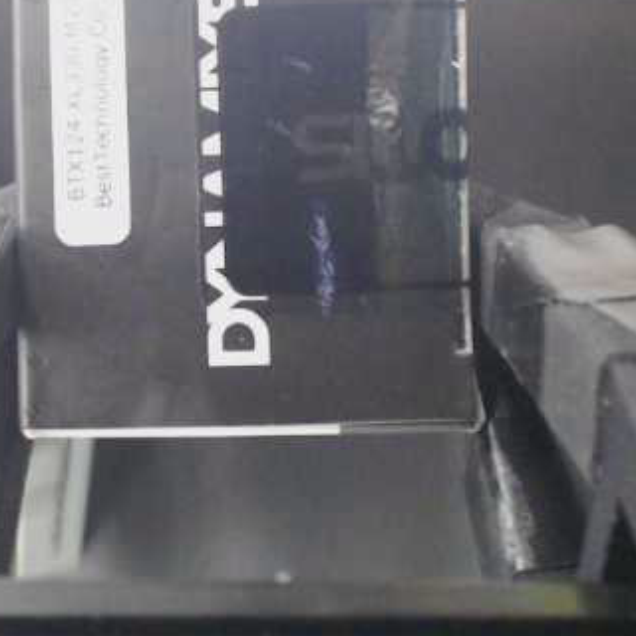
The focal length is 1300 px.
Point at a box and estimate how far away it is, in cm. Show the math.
Position in the image: (241, 52)
Endpoints: (19, 161), (466, 148)
Size in pixels = √((466 − 19)² + (161 − 148)²) = 447 px
Actual size ≈ 4.6 cm
Depth = focal length × actual size / size in pixels = 1300 × 4.6 / 447 = 13.4 cm
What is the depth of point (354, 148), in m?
0.131
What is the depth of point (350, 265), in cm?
13.1
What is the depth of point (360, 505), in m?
0.289
